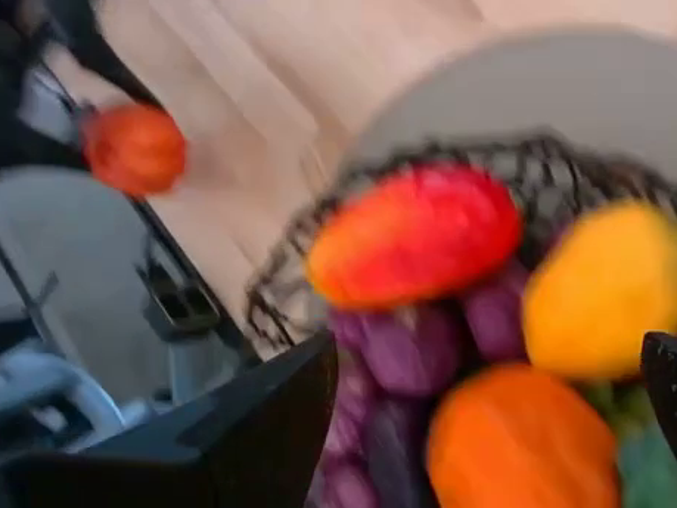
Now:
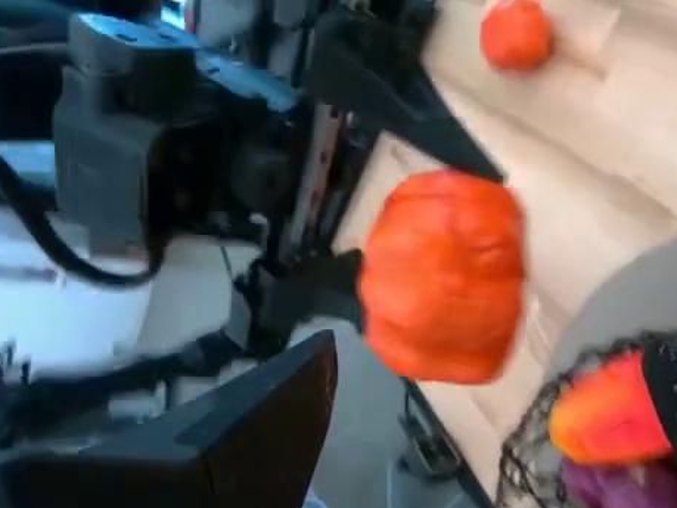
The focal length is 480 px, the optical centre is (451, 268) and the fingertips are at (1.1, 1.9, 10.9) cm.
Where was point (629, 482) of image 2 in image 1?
[397, 326]
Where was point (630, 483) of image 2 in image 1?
[398, 328]
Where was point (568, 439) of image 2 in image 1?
[327, 282]
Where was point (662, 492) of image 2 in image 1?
[434, 335]
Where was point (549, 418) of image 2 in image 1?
[308, 259]
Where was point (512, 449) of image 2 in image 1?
[264, 297]
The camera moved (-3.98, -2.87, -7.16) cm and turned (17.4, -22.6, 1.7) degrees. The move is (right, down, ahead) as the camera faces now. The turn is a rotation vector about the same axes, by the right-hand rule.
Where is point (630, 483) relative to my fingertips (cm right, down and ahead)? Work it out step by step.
In image 1: (398, 328)
Lens distortion: small, but the parallax is too slight for a reliable depth
Estimated depth: about 27.7 cm
Right of the camera = (x - centre x) * depth / focal length = (630 - 451) * 27.7 / 480 = 10.3 cm
Down from the camera = (y - centre y) * depth / focal length = (483 - 268) * 27.7 / 480 = 12.4 cm
From the fingertips = (right, down, depth) - fingertips = (10.3, 12.4, 27.7) - (1.1, 1.9, 10.9) = (9.2, 10.5, 16.8) cm
Would the fingertips close on that exact spot? no
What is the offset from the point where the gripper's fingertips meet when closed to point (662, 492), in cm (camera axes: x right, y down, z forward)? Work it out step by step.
In image 1: (434, 335)
Lens distortion: small, but the parallax is too slight for a reliable depth
Estimated depth: about 27.0 cm
Right of the camera: about 12.0 cm
Down from the camera: about 12.7 cm
From the fingertips = (right, down, depth) - fingertips = (12.0, 12.7, 27.0) - (1.1, 1.9, 10.9) = (10.9, 10.8, 16.1) cm
Would the fingertips close on that exact spot? no
